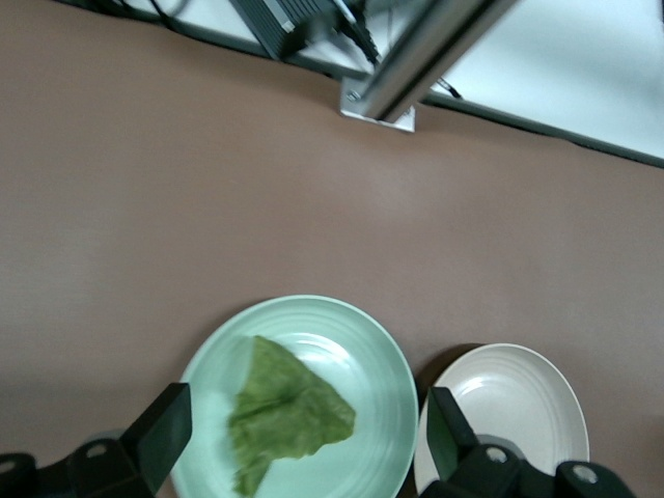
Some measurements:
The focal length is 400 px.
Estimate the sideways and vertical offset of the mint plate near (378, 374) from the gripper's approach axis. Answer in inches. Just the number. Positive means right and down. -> [1.9, 2.4]
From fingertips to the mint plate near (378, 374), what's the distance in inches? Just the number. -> 7.8
